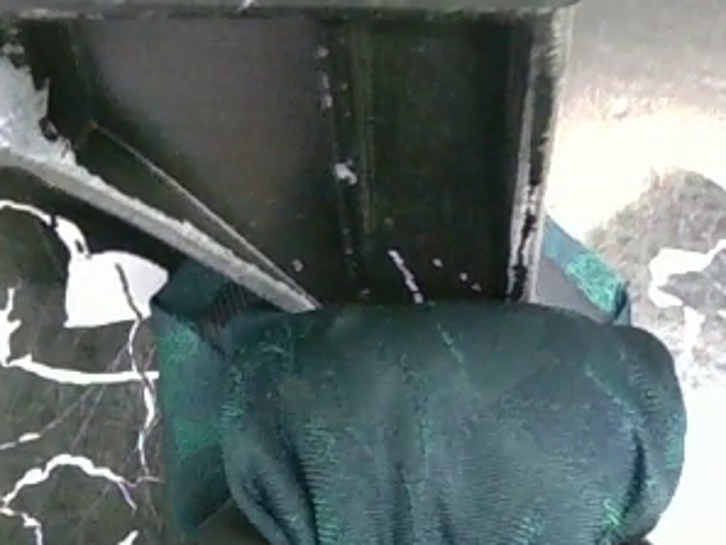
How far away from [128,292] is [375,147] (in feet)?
0.22

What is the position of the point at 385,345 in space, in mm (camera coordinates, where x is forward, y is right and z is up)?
(106, 3, -8)

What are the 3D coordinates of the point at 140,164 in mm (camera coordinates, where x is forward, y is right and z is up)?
(122, -27, 13)

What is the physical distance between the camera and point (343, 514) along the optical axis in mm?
95

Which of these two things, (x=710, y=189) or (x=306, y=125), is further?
(x=710, y=189)

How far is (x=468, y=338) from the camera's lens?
10.5 cm

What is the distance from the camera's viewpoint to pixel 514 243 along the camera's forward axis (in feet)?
0.41

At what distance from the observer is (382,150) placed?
4.56 inches

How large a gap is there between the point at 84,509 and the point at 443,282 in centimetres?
7.2

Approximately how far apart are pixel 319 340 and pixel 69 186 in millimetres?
36

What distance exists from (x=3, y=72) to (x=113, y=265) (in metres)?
0.06

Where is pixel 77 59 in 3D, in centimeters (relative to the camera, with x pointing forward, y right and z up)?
(11.3, -3.2, 2.4)

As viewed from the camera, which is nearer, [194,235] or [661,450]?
[661,450]

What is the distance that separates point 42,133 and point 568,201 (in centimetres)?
9.4

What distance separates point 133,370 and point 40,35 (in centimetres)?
6.9

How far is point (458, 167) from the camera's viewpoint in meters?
0.12

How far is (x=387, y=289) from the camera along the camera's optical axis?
131 millimetres

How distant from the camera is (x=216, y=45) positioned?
0.364ft

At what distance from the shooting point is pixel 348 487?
0.10 metres

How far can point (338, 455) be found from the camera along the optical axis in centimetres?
9.6

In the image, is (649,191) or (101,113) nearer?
(101,113)

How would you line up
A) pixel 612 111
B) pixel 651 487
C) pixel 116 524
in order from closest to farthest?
pixel 651 487, pixel 116 524, pixel 612 111

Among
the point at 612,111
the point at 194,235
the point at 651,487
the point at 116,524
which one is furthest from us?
the point at 612,111
